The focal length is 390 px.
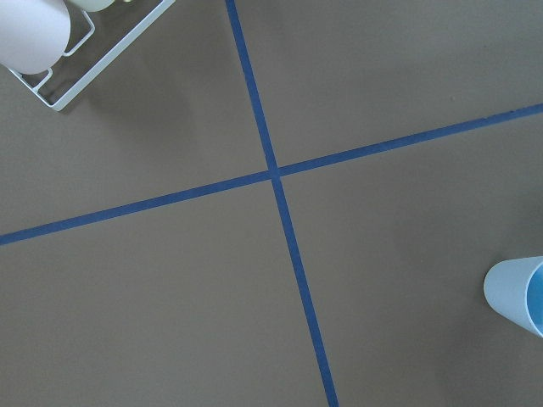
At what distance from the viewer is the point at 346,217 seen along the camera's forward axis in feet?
1.335

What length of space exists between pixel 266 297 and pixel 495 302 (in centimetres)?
22.3

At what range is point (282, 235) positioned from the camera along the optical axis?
1.327 feet

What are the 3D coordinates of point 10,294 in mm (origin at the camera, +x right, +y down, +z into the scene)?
(-263, 89, 395)

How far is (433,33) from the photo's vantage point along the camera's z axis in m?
0.426

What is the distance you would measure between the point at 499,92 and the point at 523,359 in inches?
10.96

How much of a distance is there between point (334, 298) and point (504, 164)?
0.747 ft

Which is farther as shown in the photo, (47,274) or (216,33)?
(216,33)

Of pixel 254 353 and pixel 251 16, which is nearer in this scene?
pixel 254 353

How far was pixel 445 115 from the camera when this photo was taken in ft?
1.371

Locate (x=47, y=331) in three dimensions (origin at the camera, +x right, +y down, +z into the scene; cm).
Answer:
(-22.3, 12.5, 39.3)

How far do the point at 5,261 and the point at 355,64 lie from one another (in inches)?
16.34

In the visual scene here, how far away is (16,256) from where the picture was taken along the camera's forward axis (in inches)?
15.68

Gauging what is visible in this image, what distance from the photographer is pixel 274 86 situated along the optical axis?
0.418 meters

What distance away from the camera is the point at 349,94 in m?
0.419

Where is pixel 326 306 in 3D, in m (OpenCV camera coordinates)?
(0.055, 0.102, 0.399)

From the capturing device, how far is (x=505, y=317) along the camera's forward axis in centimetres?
40.1

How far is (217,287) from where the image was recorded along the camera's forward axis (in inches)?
15.69

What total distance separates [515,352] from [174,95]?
0.439m

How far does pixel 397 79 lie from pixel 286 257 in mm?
223
